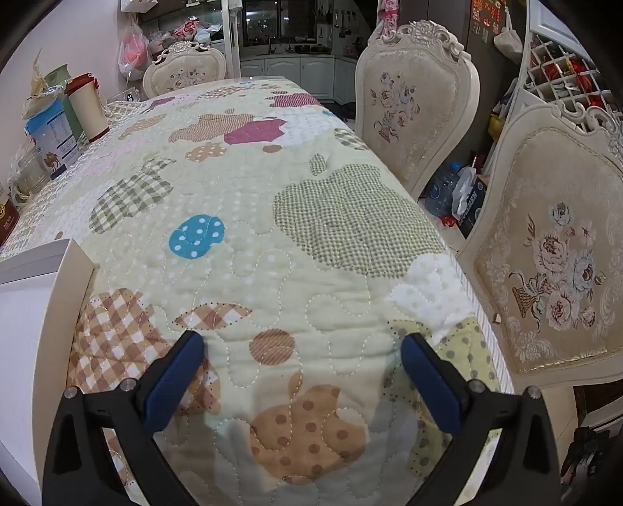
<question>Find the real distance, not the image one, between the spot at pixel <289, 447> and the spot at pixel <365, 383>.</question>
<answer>5 centimetres</answer>
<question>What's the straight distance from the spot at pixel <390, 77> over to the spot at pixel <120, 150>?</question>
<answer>69 centimetres</answer>
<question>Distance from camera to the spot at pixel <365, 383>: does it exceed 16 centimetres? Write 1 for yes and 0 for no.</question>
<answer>0</answer>
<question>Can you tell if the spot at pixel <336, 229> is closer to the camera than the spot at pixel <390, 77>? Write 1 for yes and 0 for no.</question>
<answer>1</answer>
